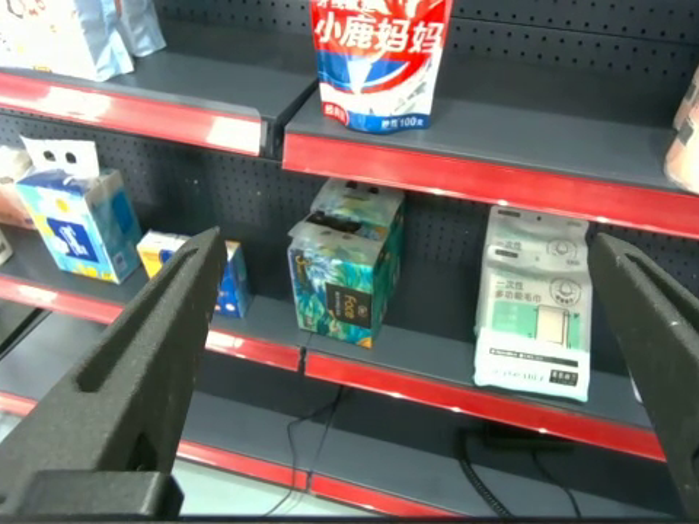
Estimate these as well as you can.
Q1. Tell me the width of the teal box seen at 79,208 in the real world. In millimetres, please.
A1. Something like 150 millimetres.

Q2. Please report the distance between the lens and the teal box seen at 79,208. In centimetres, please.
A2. Depth: 74.5 centimetres.

